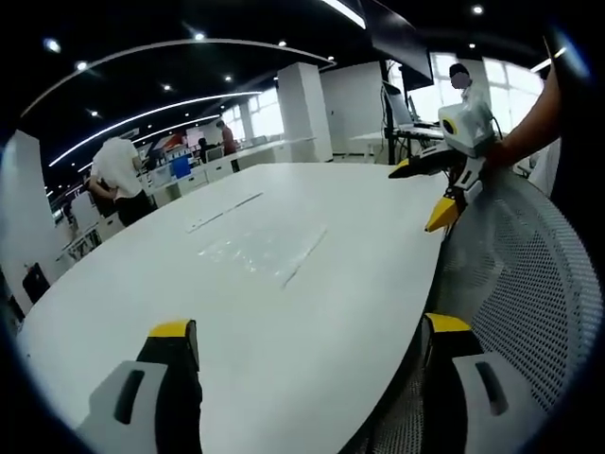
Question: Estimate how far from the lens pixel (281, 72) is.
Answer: 3976mm

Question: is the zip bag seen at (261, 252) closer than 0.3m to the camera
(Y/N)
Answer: N

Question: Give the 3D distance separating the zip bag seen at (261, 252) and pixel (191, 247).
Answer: 209mm

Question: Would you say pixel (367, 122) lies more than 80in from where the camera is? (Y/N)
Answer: Y

